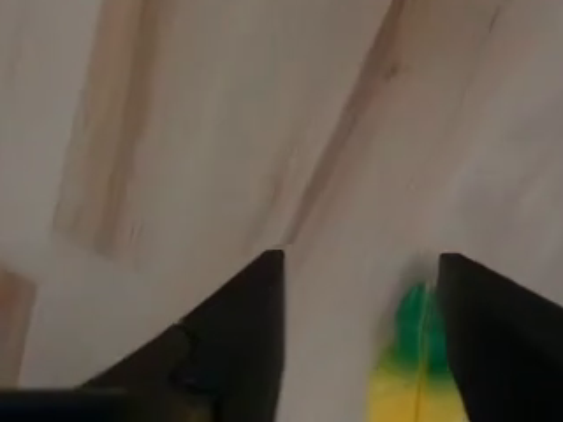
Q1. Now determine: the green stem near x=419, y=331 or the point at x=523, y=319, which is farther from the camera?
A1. green stem near x=419, y=331

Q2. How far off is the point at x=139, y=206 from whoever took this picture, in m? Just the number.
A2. 0.237

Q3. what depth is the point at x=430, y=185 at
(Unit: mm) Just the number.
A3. 207

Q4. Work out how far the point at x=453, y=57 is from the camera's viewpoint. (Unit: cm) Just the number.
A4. 18.4

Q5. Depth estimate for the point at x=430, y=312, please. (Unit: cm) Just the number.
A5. 21.2

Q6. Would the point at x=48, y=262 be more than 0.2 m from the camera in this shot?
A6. yes

